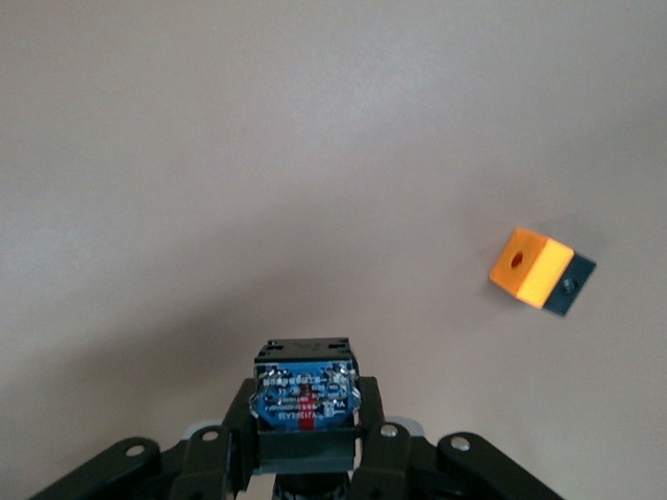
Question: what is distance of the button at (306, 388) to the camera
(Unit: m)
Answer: Roughly 0.135 m from the viewpoint.

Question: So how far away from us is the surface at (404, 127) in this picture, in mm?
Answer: Approximately 463 mm.

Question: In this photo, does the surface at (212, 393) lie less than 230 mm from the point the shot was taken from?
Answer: no

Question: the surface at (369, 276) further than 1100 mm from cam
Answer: no

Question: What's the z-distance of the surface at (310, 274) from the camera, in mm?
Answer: Somewhere near 500 mm.

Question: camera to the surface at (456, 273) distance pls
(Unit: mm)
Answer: That's 509 mm.

